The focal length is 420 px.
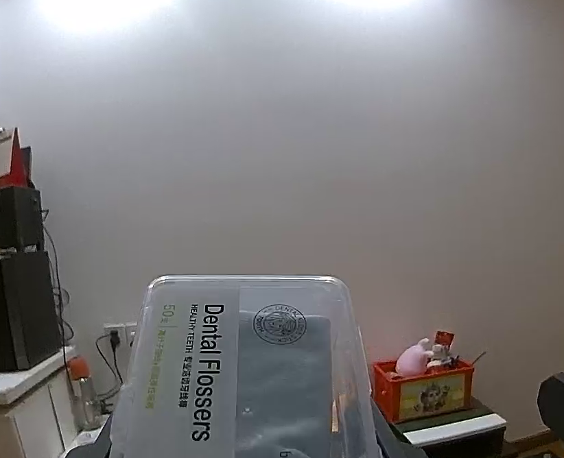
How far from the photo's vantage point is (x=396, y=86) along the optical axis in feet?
5.050

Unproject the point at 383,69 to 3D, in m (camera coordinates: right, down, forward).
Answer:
(0.400, -0.628, 1.537)

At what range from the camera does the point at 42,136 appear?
4.608ft

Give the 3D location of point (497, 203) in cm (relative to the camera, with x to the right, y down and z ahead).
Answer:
(87.4, -13.2, 155.9)

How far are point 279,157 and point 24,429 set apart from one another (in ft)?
3.908

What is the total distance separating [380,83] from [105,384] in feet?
5.003

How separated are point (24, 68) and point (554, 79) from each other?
233.1 cm

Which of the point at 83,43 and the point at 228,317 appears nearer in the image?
the point at 228,317

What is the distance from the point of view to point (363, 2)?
1548 millimetres

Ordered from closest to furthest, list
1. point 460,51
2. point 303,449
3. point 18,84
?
point 303,449 < point 18,84 < point 460,51

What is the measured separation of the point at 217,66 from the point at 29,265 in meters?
0.956

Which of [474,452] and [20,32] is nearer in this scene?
[474,452]

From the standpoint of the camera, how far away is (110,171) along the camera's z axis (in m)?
1.421

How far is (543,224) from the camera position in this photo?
1580 millimetres

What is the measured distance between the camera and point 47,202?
1.393 m

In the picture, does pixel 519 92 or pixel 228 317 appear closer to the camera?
pixel 228 317

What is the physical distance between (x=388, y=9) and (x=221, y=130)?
88.2 centimetres

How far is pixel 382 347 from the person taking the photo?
58.40 inches

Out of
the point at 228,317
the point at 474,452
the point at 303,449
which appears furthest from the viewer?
the point at 474,452

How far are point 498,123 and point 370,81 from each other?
0.577m

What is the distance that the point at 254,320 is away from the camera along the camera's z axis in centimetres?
10.5

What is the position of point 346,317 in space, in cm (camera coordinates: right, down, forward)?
(1.7, 2.3, 10.8)

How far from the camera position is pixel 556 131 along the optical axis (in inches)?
63.56
